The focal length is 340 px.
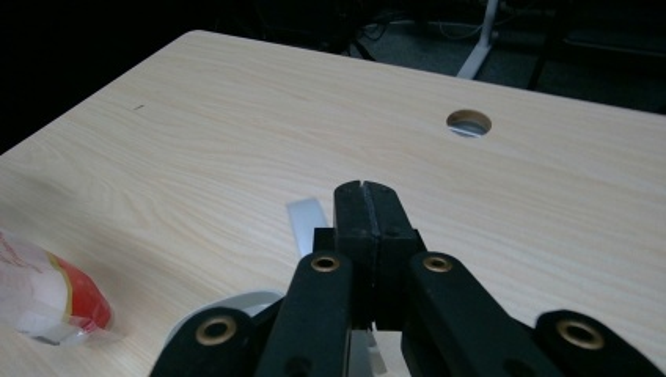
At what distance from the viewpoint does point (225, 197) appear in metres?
0.37

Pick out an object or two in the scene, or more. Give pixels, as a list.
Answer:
- white lid [305,225]

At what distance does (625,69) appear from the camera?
136.7 centimetres

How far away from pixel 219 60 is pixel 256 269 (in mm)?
395

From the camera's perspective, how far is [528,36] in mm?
1514

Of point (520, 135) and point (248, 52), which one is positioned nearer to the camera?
point (520, 135)

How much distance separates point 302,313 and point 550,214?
0.32m

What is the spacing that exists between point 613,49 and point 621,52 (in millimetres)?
18

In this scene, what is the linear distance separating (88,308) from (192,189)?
0.529 ft

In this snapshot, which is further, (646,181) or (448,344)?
(646,181)

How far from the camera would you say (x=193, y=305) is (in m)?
0.29

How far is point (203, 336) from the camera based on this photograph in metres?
0.06

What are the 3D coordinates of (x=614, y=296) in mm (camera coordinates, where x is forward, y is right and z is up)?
(258, 215, -82)

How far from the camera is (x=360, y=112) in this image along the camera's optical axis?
1.415 feet

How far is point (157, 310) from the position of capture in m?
0.30

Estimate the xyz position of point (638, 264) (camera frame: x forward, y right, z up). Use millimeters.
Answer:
(271, 244, -61)

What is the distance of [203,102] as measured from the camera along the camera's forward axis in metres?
0.49

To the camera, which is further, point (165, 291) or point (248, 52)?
point (248, 52)
